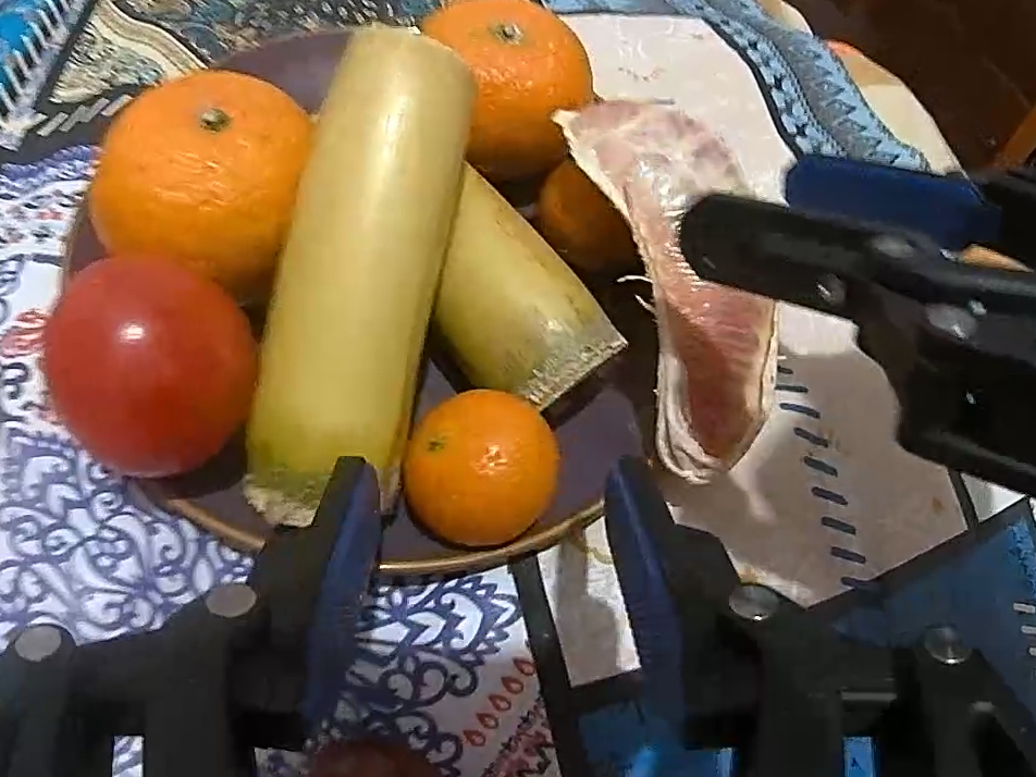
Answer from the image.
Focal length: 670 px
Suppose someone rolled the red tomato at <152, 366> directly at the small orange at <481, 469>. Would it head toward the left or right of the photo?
right
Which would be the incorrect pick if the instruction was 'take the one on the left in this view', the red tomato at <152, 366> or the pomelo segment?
the pomelo segment
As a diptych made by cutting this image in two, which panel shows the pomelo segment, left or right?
right
